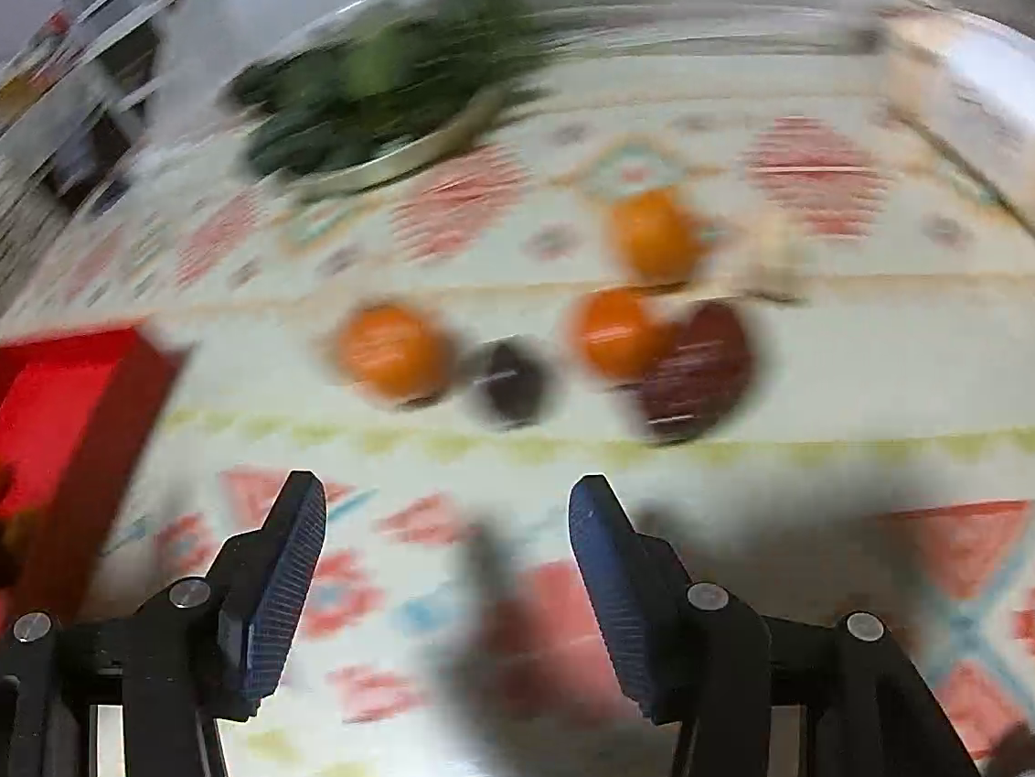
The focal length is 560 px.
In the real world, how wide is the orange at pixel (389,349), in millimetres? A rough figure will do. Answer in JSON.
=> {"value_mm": 44}
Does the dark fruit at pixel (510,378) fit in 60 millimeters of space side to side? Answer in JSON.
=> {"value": true}
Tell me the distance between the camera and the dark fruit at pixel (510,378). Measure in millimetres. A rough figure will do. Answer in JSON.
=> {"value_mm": 179}
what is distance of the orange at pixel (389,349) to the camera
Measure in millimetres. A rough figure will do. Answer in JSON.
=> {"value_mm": 196}
